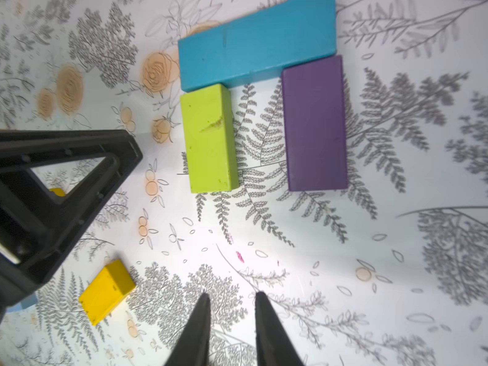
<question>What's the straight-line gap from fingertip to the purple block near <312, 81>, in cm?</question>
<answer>About 10.5 cm.</answer>
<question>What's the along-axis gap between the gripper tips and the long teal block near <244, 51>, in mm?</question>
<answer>Looks like 66 mm.</answer>
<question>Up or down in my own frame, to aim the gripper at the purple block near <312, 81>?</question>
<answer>Move up.</answer>
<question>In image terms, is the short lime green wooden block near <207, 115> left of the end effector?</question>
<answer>Yep.</answer>
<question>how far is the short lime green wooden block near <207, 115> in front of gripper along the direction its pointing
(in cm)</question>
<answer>Looks like 6.4 cm.</answer>
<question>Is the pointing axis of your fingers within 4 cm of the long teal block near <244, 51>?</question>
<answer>Nope.</answer>
